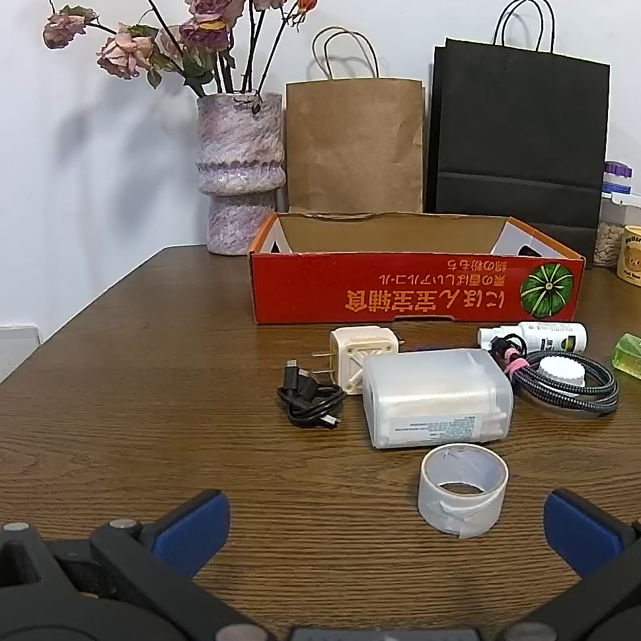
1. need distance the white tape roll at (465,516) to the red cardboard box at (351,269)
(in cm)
27.7 centimetres
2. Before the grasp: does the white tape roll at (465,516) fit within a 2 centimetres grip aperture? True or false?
false
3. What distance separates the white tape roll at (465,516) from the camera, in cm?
22.8 centimetres
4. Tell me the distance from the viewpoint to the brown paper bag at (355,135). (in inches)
26.2 inches
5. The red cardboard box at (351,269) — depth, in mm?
441 millimetres
